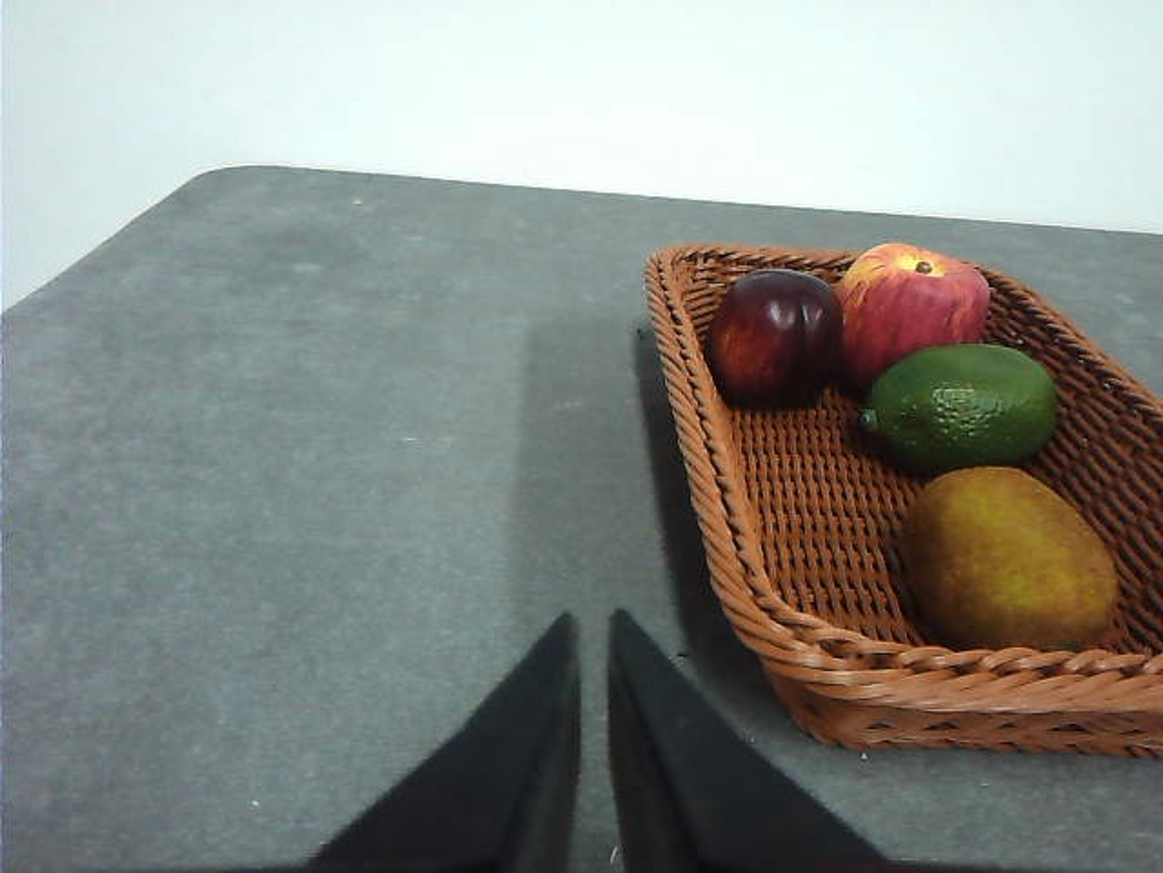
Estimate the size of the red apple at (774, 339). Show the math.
Real size ≈ 6.3 cm
Edge pixels: (774, 270), (774, 406)
Size in the image = 406 - 270 = 136 px
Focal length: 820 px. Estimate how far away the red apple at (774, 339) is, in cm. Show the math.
Depth = focal length * real size / size in the image = 820 * 6.3 / 136 = 38.0 cm
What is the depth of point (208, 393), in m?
0.385
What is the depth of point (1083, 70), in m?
0.663
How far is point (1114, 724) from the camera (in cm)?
24.0
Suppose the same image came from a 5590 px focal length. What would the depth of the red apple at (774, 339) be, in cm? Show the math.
Depth = focal length * real size / size in the image = 5590 * 6.3 / 136 = 258.9 cm
